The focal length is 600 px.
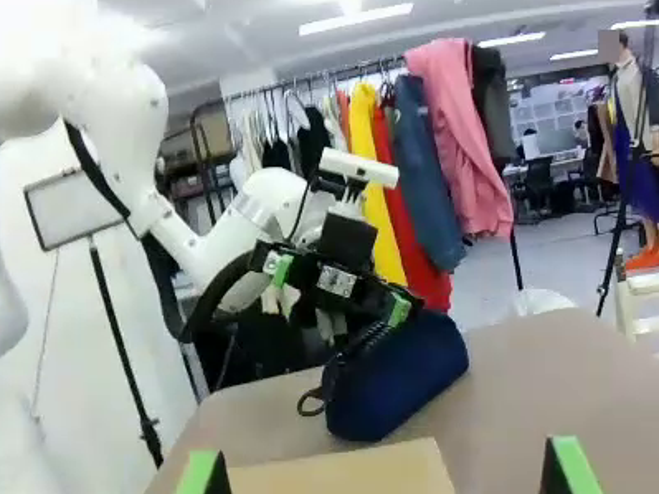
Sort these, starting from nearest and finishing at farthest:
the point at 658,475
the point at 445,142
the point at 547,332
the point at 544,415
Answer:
the point at 658,475
the point at 544,415
the point at 547,332
the point at 445,142

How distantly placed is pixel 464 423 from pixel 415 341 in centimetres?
12.5

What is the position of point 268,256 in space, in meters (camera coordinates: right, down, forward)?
(-0.051, 0.008, 0.498)

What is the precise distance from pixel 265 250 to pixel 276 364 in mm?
2486

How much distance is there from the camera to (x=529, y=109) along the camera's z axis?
5500 millimetres

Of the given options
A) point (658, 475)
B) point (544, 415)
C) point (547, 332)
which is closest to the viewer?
point (658, 475)

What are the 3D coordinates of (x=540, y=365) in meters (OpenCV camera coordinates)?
(0.255, 0.143, 0.682)

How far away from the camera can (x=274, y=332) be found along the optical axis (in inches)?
114.71

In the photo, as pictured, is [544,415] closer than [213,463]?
No

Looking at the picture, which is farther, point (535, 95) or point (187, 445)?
point (535, 95)

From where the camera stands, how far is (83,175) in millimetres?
1031

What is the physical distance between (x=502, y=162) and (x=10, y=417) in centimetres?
169.6

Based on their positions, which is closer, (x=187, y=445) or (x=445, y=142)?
(x=187, y=445)

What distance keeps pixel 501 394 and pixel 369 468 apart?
30.2 cm

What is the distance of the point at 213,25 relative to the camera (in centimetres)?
455.0

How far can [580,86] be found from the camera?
211.66 inches

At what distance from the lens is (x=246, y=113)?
2.12 meters

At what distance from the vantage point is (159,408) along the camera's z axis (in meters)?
1.83

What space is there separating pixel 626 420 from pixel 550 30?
5.89 metres

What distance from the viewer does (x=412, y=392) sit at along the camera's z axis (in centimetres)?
64.9

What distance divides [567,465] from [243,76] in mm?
6574

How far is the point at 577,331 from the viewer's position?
0.76 m

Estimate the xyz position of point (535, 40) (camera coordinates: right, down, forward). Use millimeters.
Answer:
(2059, -2127, 5598)
